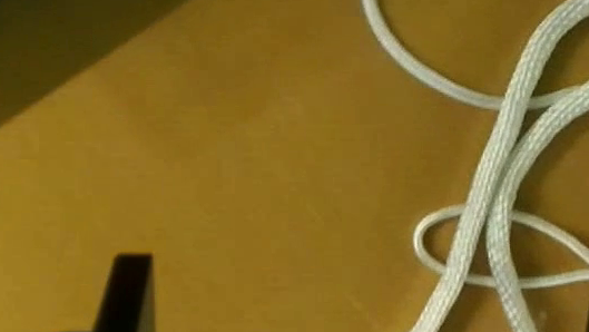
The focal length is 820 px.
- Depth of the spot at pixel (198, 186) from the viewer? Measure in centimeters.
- 49.6 cm
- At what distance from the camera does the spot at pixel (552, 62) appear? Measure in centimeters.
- 47.6 cm
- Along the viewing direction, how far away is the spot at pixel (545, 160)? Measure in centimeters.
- 49.3 cm
